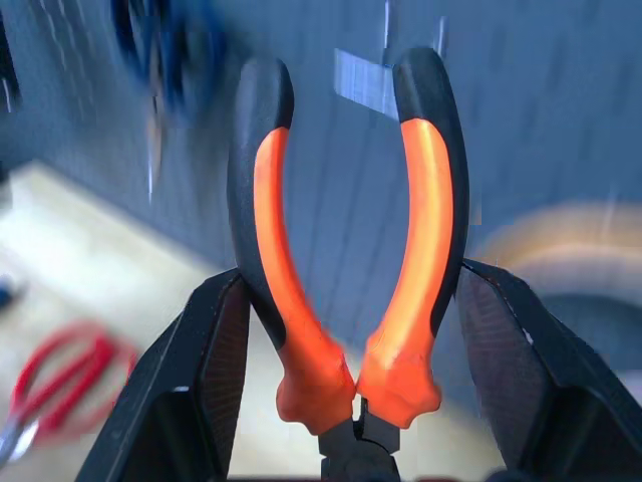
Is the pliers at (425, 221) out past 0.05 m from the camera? yes
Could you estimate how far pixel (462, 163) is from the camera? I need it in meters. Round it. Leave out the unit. 0.09
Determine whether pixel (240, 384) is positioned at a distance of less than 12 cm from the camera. yes
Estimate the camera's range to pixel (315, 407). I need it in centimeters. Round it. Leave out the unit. 9
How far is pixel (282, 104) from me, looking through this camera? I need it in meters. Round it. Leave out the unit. 0.09
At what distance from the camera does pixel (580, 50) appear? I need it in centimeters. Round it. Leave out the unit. 15
